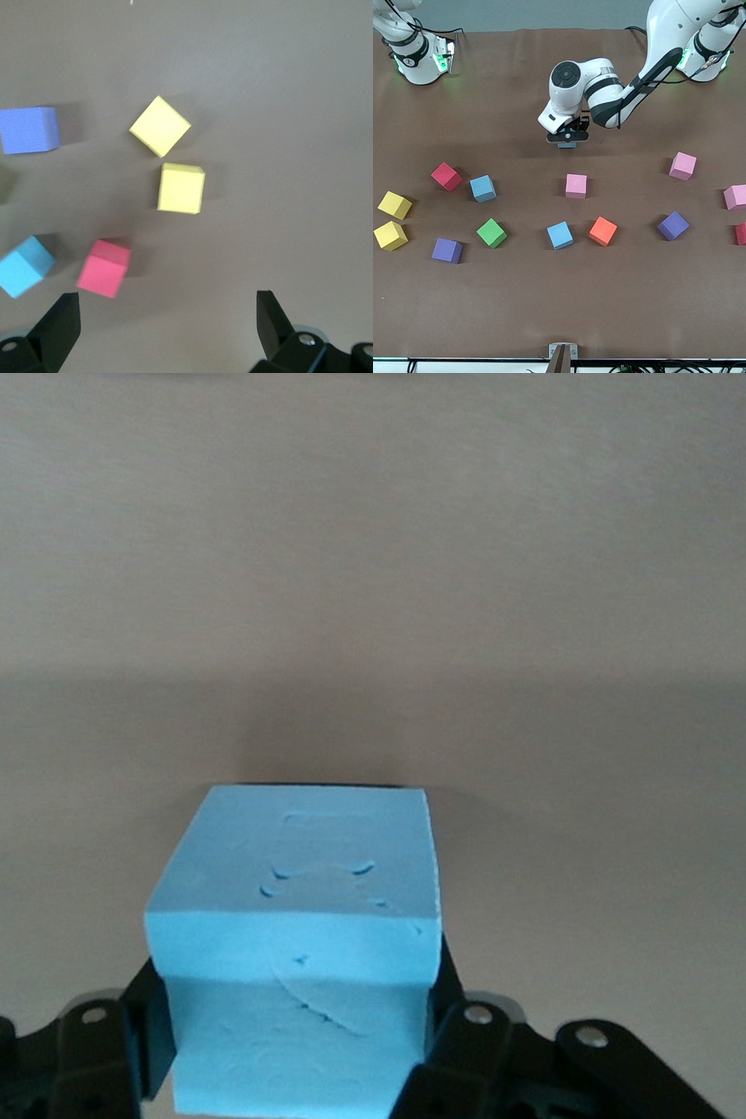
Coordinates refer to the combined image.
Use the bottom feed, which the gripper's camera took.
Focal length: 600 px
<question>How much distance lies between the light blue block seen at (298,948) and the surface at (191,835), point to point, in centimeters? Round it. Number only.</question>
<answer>4</answer>
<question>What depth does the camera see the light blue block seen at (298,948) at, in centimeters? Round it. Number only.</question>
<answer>12</answer>
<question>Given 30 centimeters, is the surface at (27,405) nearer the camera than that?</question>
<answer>Yes.</answer>
